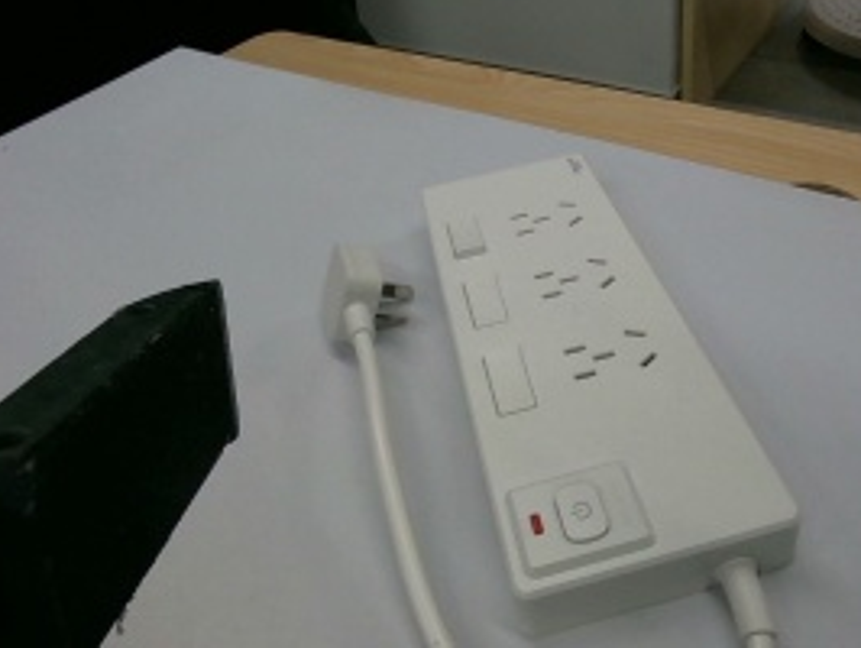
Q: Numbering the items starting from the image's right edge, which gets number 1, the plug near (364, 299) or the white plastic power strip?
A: the white plastic power strip
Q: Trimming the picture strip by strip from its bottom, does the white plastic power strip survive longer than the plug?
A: no
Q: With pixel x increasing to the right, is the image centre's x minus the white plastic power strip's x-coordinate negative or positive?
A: negative
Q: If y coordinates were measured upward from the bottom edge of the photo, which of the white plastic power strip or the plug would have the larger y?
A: the plug
